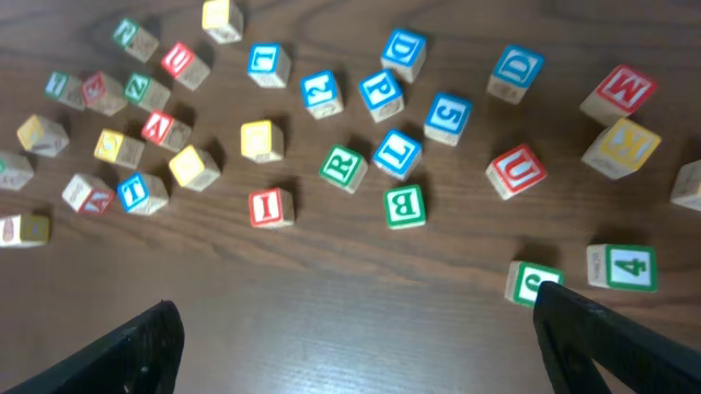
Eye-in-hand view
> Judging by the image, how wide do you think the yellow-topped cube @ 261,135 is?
3.9 cm
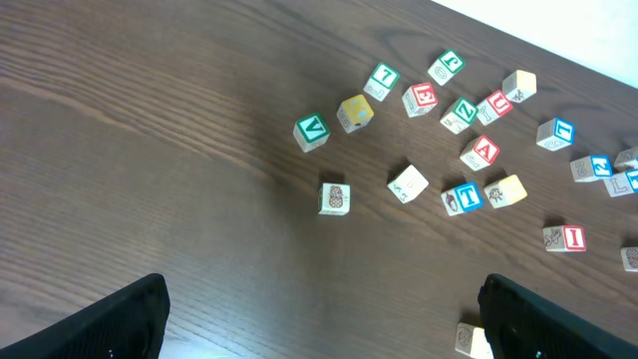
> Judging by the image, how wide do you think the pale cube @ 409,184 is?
3.8 cm
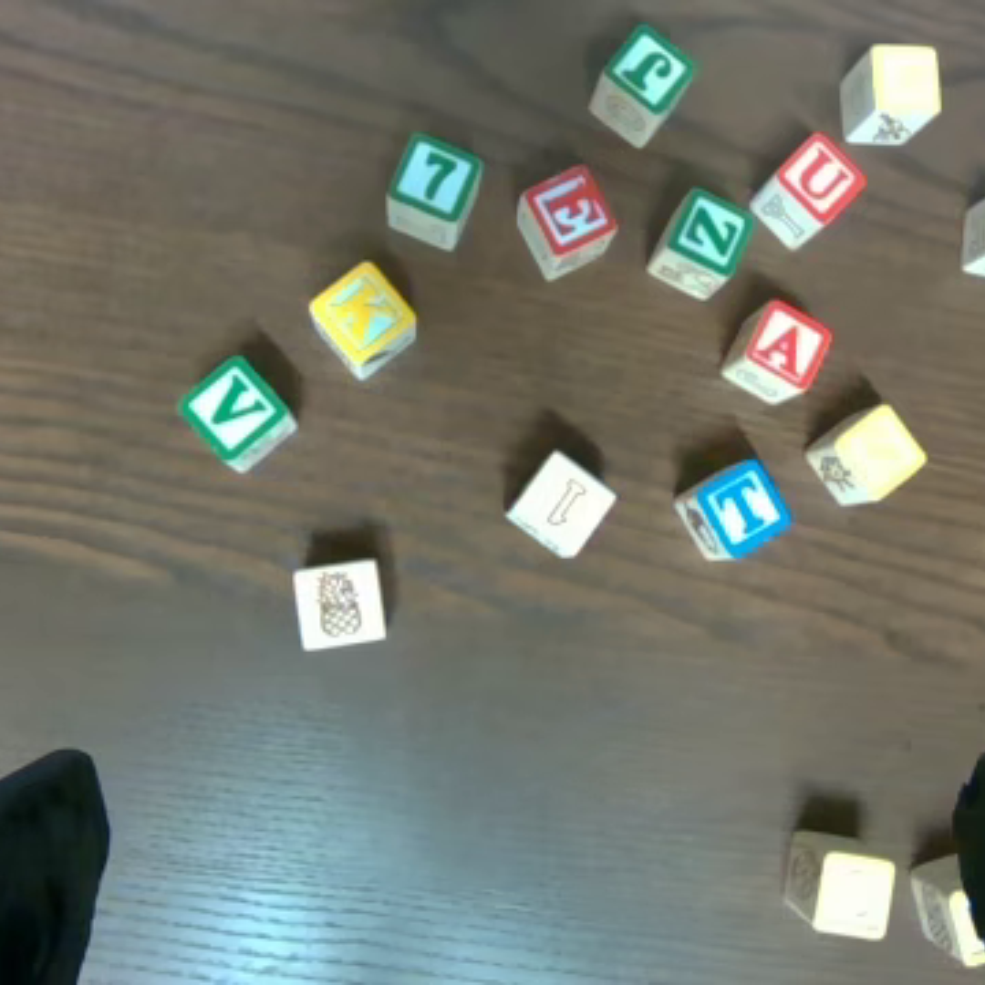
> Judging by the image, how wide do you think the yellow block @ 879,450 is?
2.9 cm
